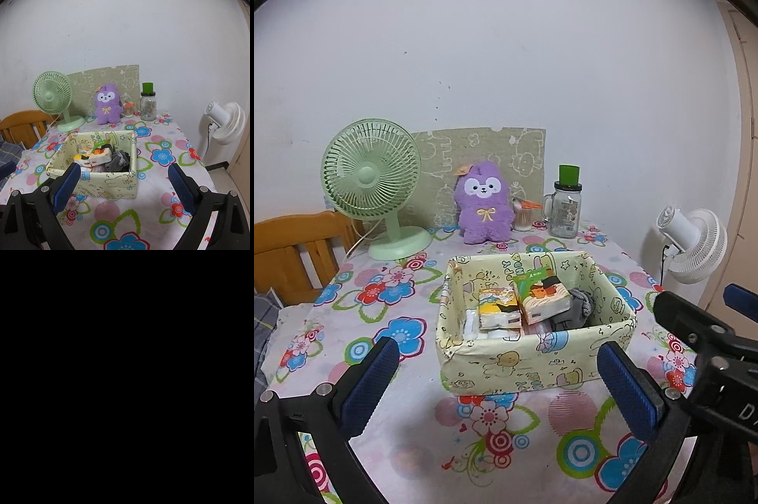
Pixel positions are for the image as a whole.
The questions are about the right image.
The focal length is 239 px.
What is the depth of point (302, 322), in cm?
33.1
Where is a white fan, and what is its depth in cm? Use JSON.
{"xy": [692, 244], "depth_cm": 59.7}
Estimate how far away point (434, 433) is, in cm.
20.1
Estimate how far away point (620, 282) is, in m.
0.425
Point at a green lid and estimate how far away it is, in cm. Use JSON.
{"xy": [569, 175], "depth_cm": 52.4}
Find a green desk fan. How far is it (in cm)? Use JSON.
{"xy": [370, 181], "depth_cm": 38.3}
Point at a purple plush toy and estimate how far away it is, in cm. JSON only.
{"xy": [481, 205], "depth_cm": 55.2}
